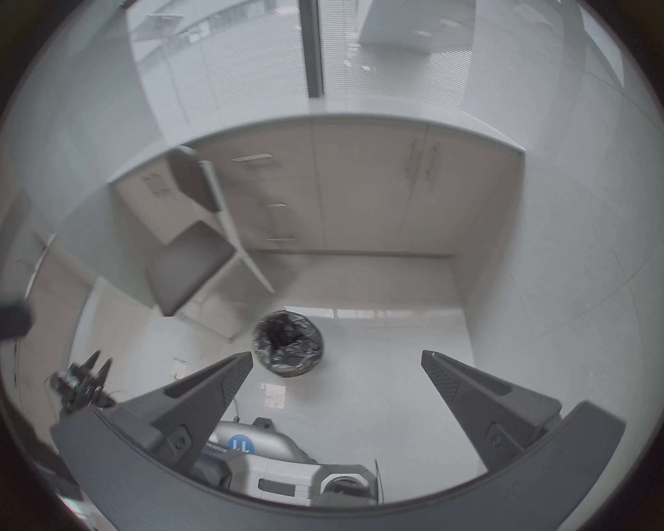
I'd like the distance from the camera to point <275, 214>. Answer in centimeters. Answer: 80.7 centimeters.
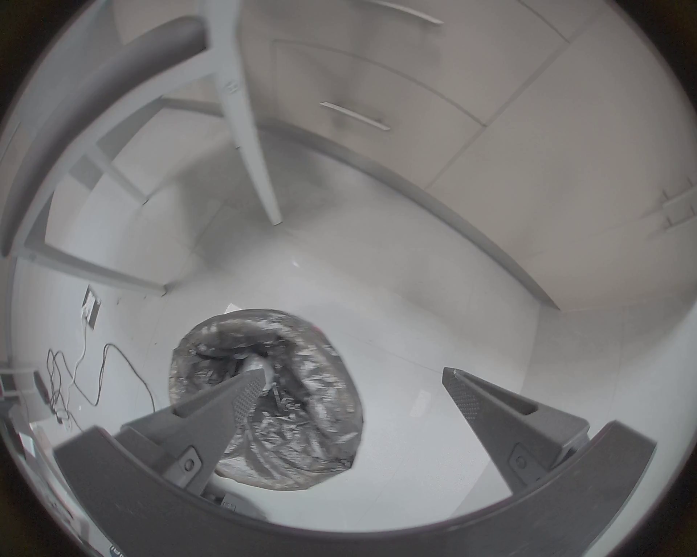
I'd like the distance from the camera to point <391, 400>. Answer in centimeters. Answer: 44.4 centimeters.
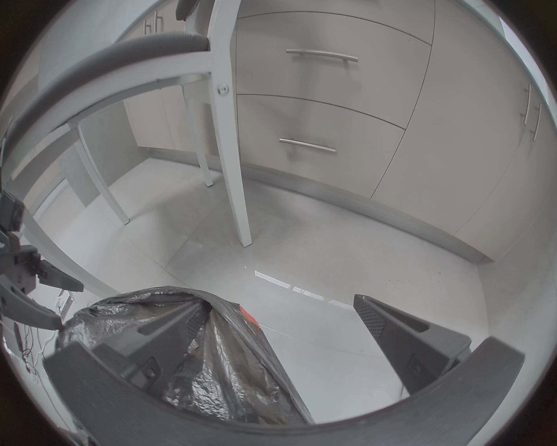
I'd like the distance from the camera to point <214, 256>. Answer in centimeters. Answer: 38.0 centimeters.
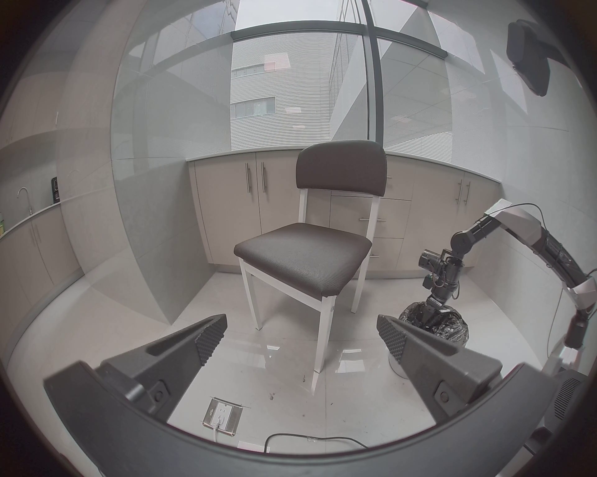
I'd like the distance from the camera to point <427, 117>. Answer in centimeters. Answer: 87.2 centimeters.
